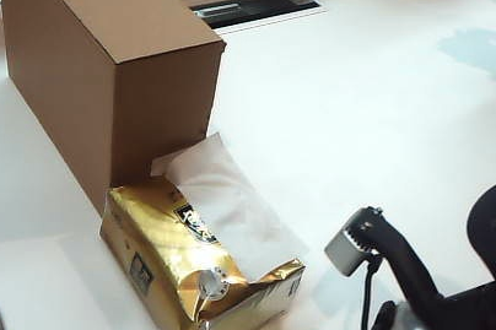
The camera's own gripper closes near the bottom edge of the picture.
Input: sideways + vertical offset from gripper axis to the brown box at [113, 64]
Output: Left by 8.6 centimeters / down by 7.8 centimeters.
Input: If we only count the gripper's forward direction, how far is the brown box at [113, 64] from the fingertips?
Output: Approx. 27.6 centimeters.
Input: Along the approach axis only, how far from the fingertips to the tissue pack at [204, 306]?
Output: Approx. 19.6 centimeters.
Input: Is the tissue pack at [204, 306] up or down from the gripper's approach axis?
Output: Down.
